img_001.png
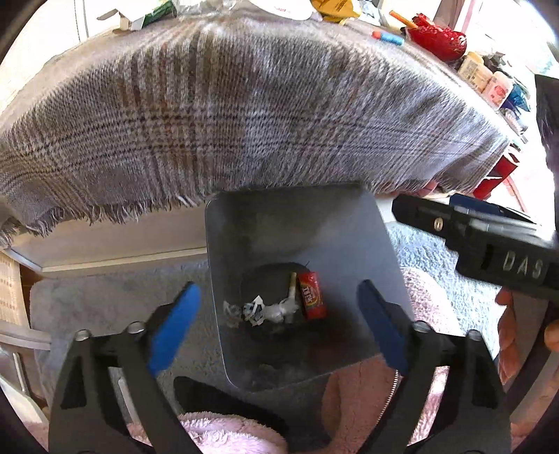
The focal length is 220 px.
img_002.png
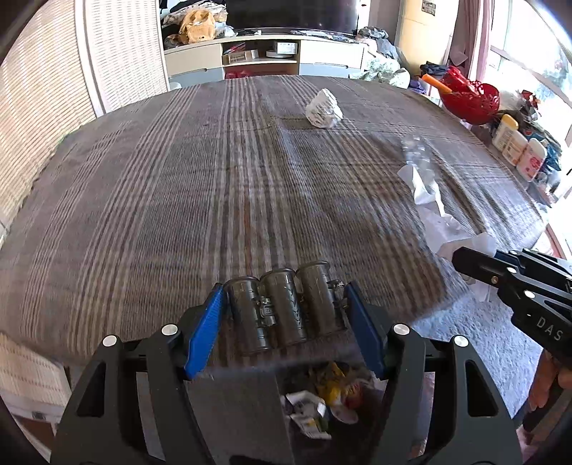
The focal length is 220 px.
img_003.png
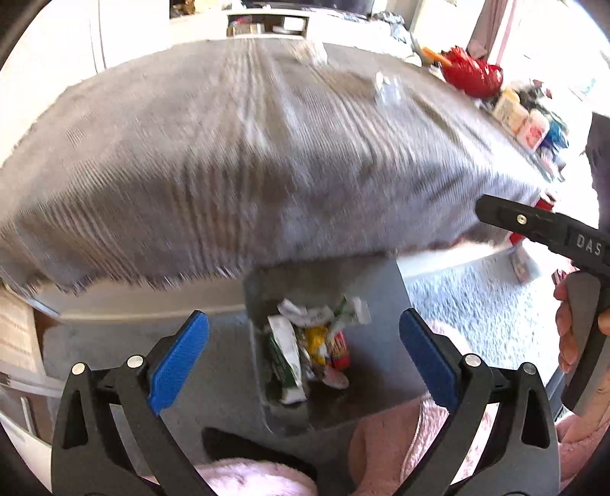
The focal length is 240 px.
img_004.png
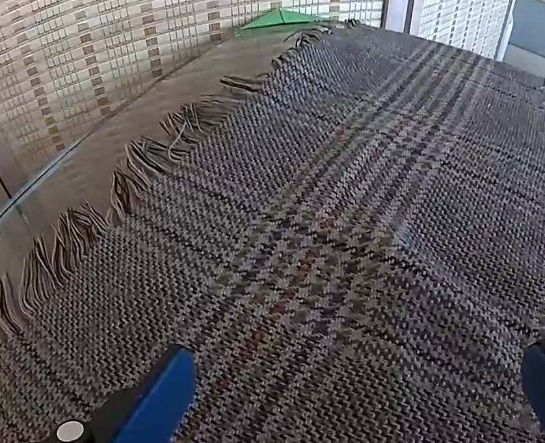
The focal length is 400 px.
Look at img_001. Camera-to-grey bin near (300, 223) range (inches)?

Somewhere near 8.3 in.

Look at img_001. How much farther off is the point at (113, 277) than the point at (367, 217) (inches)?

4.2 in, approximately.

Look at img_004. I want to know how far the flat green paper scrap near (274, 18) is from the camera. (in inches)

Looks like 13.2 in.

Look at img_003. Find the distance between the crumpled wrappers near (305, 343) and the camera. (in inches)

About 9.3 in from the camera.

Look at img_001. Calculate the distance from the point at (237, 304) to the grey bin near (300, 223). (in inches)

That's roughly 3.8 in.

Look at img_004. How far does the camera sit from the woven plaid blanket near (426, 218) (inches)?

6.7 in from the camera.

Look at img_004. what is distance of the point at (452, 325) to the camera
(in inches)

Roughly 5.3 in.

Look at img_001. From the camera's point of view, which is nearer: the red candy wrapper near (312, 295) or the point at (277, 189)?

The red candy wrapper near (312, 295) is in front.

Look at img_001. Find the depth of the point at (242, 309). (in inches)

Depth: 6.7 in.

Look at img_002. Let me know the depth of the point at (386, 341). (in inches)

About 2.7 in.

